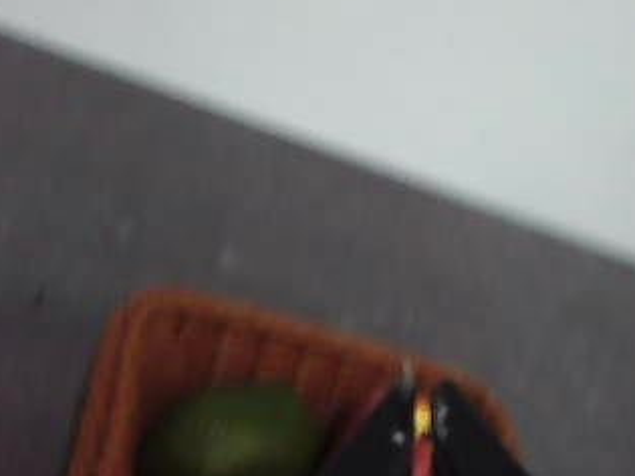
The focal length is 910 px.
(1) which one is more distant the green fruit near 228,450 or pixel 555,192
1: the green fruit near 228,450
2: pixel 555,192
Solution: 2
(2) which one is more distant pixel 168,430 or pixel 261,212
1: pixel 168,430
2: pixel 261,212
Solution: 2
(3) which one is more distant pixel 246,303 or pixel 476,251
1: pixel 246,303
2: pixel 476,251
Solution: 2
